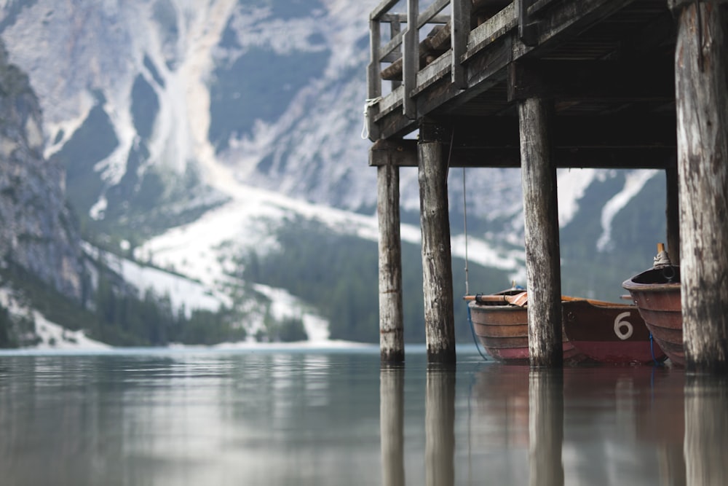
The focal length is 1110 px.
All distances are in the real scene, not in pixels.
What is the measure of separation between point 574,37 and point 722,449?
28.4ft

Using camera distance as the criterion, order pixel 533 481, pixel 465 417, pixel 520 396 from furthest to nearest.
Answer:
pixel 520 396 → pixel 465 417 → pixel 533 481

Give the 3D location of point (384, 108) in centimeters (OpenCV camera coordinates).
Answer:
(35, -233, 1931)

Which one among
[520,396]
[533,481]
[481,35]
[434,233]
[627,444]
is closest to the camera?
[533,481]

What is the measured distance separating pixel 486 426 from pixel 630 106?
40.5ft

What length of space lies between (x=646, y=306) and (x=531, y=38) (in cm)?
403

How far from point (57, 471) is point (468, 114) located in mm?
14319

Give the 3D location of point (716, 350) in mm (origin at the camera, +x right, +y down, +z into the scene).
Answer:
(2882, 874, 9102)

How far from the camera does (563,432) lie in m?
5.65

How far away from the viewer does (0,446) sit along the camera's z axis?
17.7 feet

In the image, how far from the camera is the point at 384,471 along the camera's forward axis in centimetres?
445

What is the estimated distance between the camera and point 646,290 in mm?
14102

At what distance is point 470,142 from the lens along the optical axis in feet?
58.5

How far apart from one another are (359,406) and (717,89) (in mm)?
4179

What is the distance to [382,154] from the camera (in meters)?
19.6

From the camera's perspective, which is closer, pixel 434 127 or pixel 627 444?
pixel 627 444

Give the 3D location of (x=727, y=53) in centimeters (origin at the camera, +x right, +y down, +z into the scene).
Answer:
(311, -162, 952)

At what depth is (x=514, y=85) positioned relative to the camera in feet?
43.9

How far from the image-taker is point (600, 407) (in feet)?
23.6

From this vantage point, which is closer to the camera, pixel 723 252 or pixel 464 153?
pixel 723 252

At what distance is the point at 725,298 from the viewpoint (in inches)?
358

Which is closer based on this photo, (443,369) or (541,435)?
(541,435)

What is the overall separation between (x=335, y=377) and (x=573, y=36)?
509 centimetres
